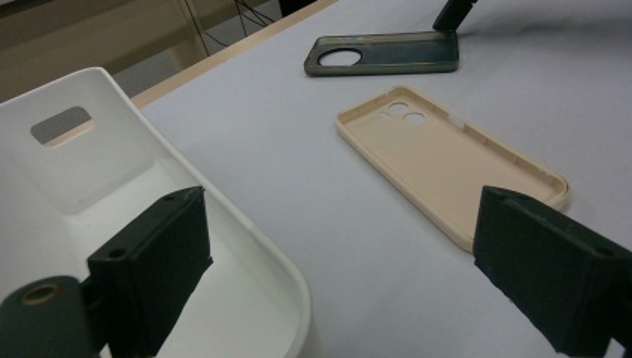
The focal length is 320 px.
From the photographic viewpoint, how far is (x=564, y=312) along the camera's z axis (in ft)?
0.223

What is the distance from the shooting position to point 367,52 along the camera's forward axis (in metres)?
0.382

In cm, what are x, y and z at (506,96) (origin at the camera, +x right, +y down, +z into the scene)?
(17.0, -7.5, 28.8)

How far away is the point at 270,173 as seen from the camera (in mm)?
270

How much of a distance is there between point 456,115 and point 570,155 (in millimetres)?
84

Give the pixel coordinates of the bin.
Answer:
(246, 246)

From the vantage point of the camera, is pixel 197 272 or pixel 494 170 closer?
pixel 197 272

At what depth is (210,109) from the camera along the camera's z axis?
36.3 centimetres

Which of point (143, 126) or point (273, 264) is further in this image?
point (143, 126)

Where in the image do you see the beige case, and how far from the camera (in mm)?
(447, 160), 244 mm

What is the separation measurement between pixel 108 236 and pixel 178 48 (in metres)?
1.926

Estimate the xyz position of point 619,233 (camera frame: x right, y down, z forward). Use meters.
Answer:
(0.173, 0.031, 0.183)

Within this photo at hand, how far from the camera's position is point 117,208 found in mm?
271

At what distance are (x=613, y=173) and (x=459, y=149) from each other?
95 millimetres

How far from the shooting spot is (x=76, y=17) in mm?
1272

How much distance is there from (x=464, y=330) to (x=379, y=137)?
0.530 ft

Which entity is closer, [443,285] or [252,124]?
[443,285]

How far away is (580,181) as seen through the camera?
0.212m

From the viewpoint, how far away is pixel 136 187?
0.939ft
